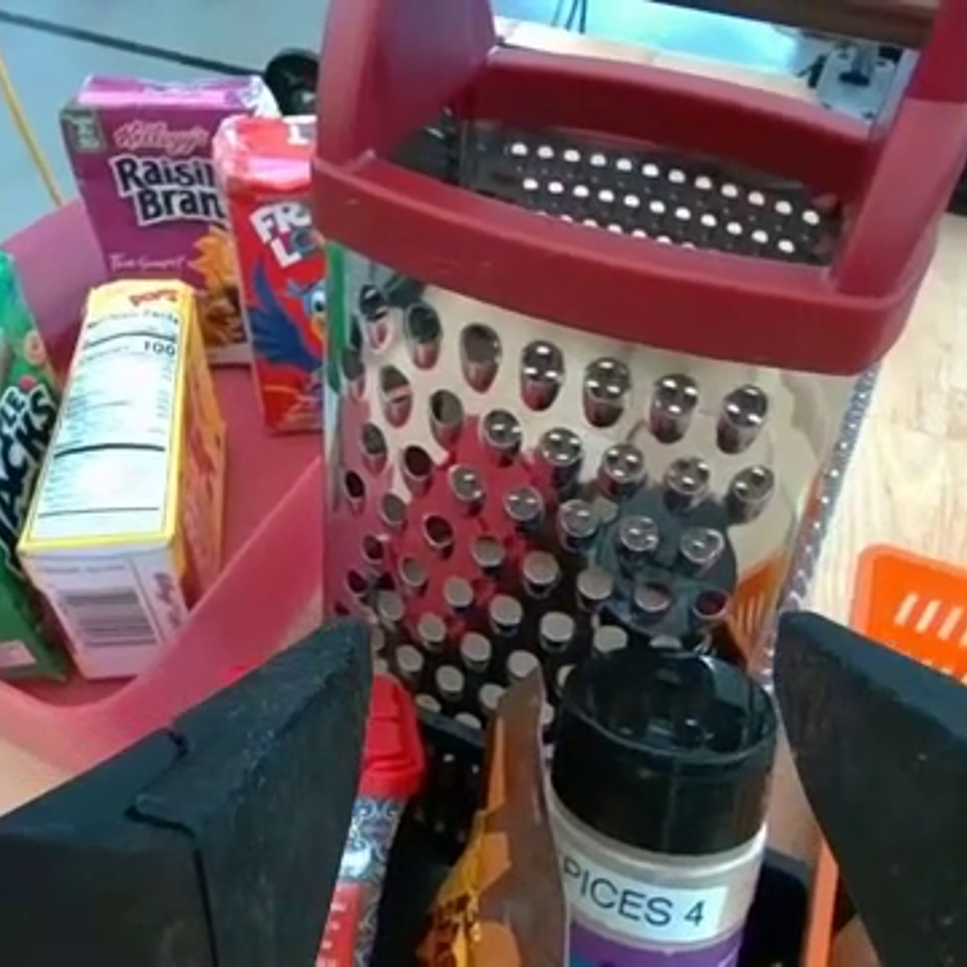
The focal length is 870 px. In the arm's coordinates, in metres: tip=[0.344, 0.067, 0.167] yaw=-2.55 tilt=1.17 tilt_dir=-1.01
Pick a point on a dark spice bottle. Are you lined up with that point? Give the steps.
Dark spice bottle: pixel (656, 804)
Spot straight below the gripper: (527, 833)
Gap right in the picture ≈ 0.025 m
Gap up in the picture ≈ 0.011 m
Picture right, in the arm's axes = (cos(yaw), sin(yaw)) = (cos(-2.55), sin(-2.55)) = (-0.830, -0.558)
Picture up, in the arm's axes = (-sin(yaw), cos(yaw)) = (0.558, -0.830)
Move = gap right × picture right + gap up × picture up = 0.025 × (-0.830, -0.558) + 0.011 × (0.558, -0.830) = (-0.015, -0.023) m
New position = tip + move = (0.344, 0.067) + (-0.015, -0.023) = (0.329, 0.044) m
Length of the move = √((-0.015)² + (-0.023)²) = 0.027 m
Lined up (within 0.02 m)? 0.027 ≥ 0.02, so no
